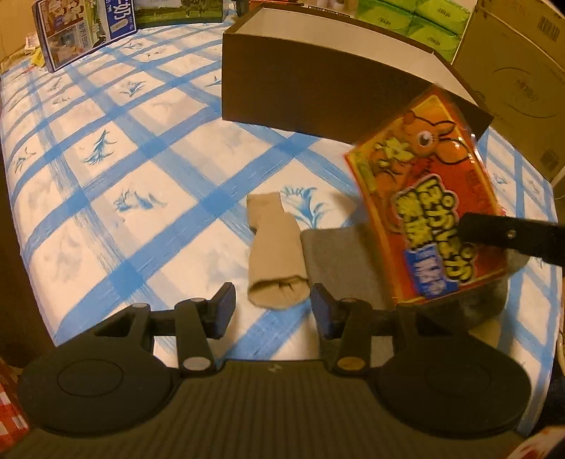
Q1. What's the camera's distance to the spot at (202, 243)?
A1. around 22.0 cm

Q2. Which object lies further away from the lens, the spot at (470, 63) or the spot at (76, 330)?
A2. the spot at (470, 63)

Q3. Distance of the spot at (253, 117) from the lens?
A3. around 30.3 cm

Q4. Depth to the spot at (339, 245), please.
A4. around 21.8 cm

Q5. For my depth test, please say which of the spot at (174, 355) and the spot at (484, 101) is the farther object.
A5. the spot at (484, 101)

